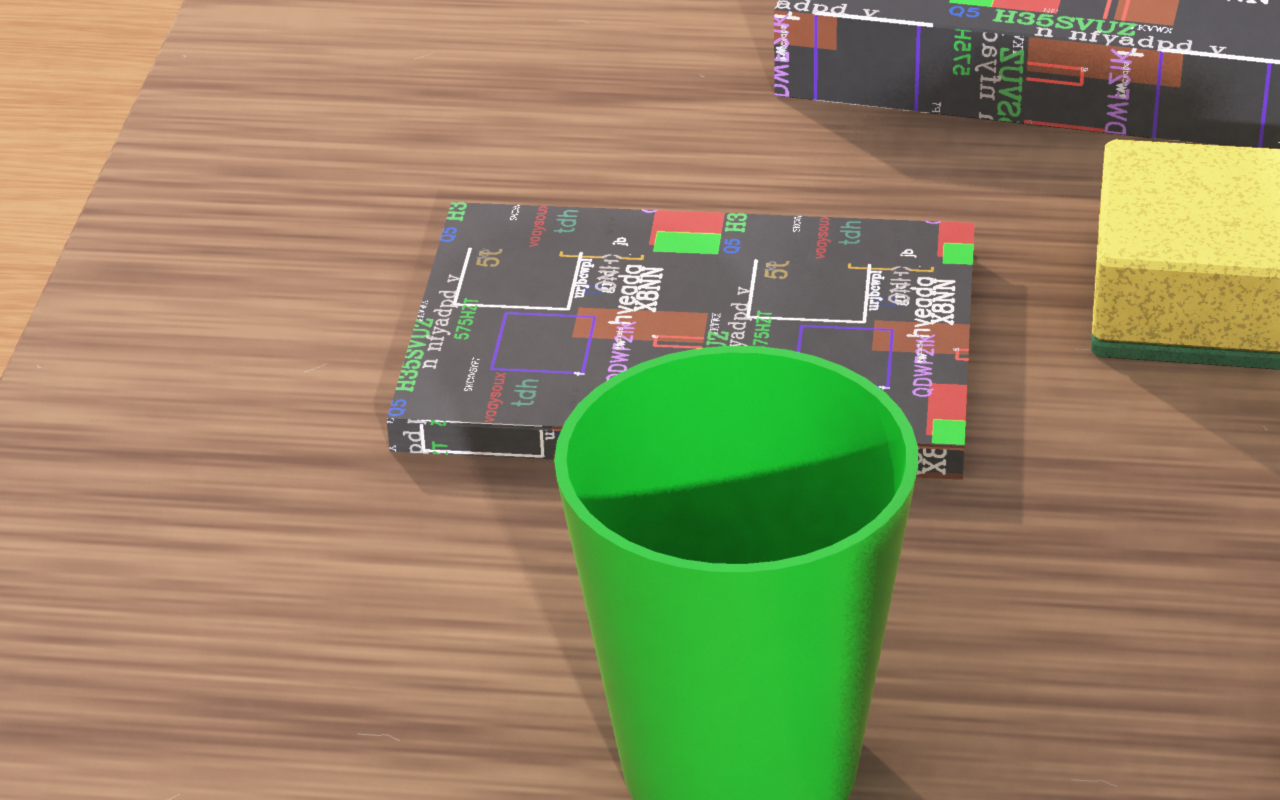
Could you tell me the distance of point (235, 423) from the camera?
3.085 feet

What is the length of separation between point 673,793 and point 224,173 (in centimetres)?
37.1

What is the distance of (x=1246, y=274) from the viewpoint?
926 millimetres

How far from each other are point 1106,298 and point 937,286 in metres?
0.058

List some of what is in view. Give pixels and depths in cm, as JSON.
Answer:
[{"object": "cup", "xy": [737, 635], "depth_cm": 72.5}]

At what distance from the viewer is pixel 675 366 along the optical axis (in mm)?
778

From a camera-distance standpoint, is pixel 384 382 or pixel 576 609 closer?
pixel 576 609

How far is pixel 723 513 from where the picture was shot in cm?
80.4

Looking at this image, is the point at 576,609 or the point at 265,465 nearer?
the point at 576,609

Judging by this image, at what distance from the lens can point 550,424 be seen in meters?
0.915

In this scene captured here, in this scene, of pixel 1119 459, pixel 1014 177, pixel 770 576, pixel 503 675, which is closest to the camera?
pixel 770 576

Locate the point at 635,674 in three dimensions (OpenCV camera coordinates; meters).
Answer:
(-0.001, 0.070, 0.751)

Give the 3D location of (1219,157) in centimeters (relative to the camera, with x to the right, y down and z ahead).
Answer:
(19.2, -8.0, 97.6)

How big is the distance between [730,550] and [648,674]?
7.3cm

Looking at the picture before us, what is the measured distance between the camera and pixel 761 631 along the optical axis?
725 millimetres

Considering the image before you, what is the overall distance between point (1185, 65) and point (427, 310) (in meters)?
0.284

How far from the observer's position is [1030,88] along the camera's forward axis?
1057mm

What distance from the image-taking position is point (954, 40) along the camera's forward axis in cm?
105.4
